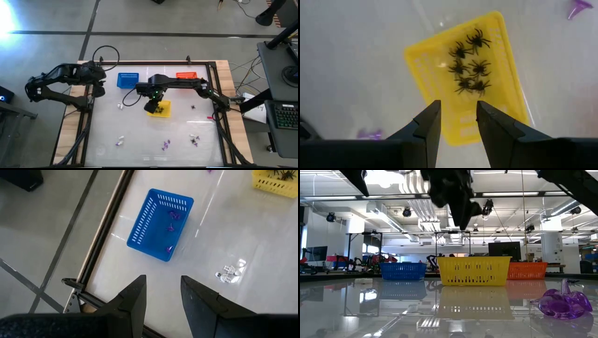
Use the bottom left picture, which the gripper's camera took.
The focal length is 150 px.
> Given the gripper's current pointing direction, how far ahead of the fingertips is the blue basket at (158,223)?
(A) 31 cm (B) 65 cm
(A)
